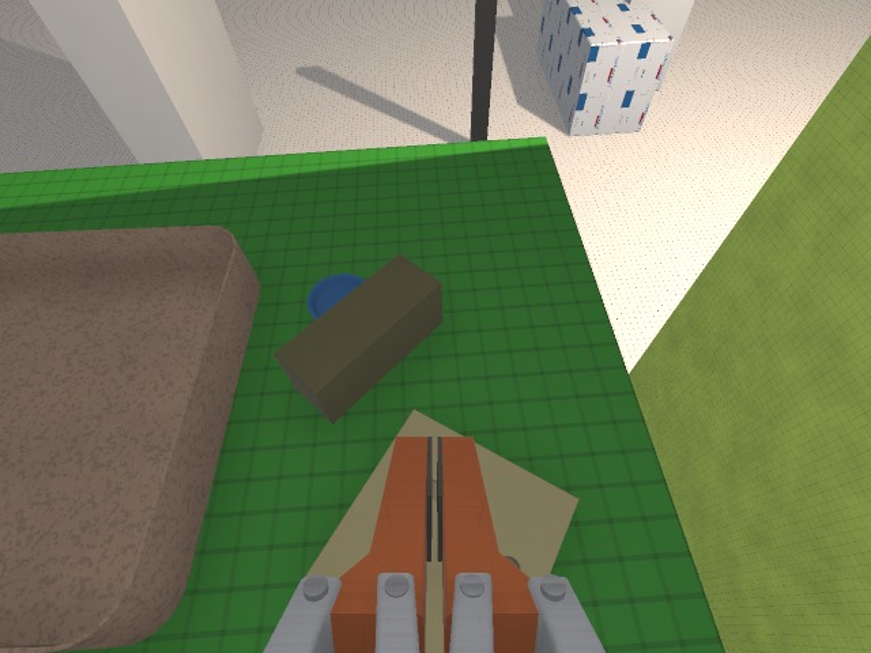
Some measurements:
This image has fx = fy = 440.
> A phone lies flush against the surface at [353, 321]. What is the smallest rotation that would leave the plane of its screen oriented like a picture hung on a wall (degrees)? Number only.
90
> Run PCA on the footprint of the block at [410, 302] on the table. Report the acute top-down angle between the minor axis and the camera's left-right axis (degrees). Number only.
45
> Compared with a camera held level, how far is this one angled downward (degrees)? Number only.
56
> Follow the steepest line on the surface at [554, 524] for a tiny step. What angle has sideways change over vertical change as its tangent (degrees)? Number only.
90
